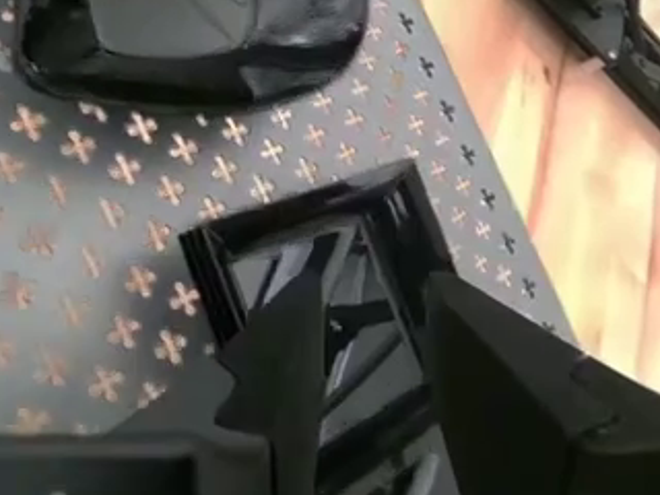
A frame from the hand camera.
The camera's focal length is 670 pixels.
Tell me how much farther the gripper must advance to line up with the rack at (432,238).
5.5 cm ahead.
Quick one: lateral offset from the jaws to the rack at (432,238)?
I'd say 1.7 cm right.
